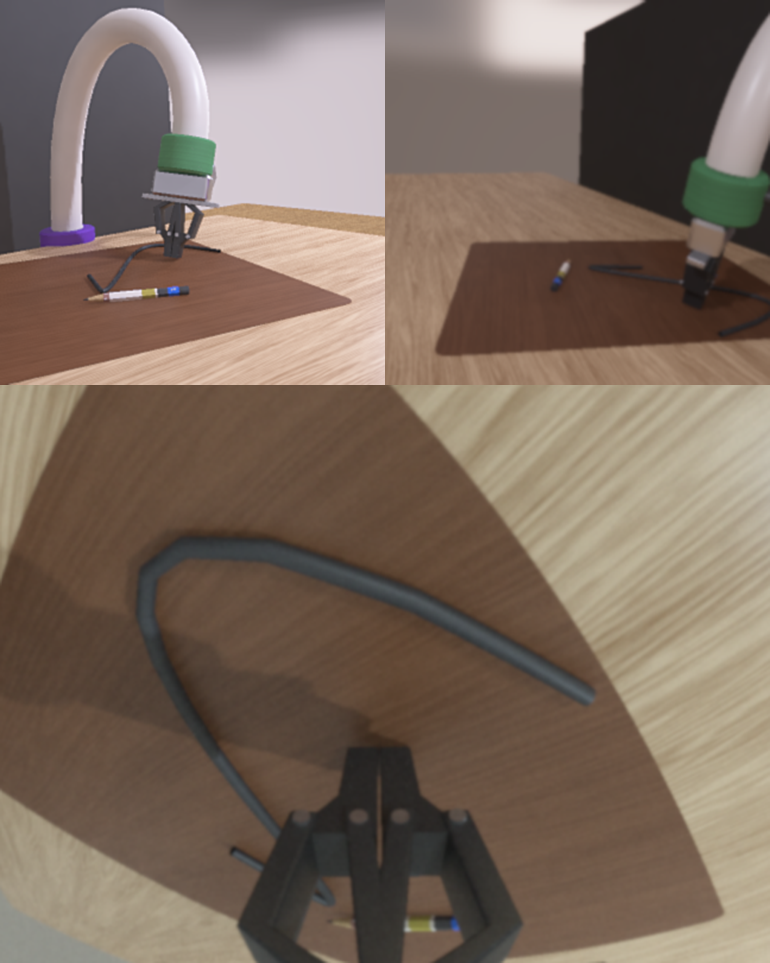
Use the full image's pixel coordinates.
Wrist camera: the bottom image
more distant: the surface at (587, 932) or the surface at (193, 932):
surface at (193, 932)
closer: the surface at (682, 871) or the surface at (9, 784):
surface at (682, 871)
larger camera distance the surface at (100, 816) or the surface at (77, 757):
surface at (100, 816)
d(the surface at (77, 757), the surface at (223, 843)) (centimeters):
8.6
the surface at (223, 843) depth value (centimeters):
23.4
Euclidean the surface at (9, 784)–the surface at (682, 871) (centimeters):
39.0
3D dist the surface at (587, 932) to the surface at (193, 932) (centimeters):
39.2
